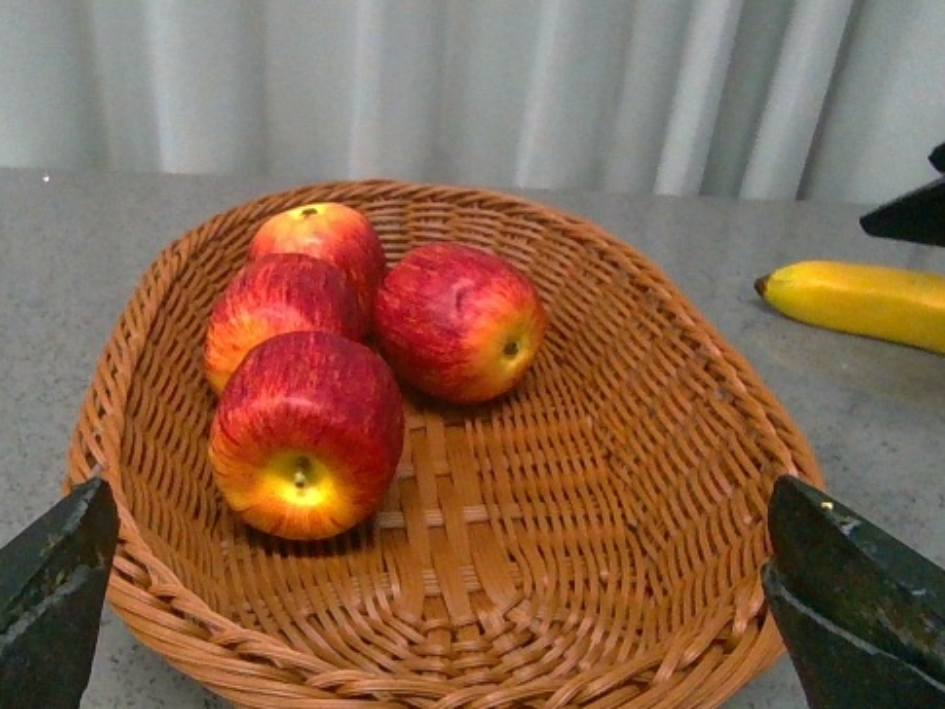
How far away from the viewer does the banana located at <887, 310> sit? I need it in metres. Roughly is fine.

roughly 0.43 m

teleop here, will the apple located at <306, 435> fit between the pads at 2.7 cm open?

nope

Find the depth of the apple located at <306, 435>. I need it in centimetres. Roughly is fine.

roughly 24 cm

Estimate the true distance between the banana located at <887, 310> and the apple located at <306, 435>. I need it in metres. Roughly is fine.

roughly 0.37 m

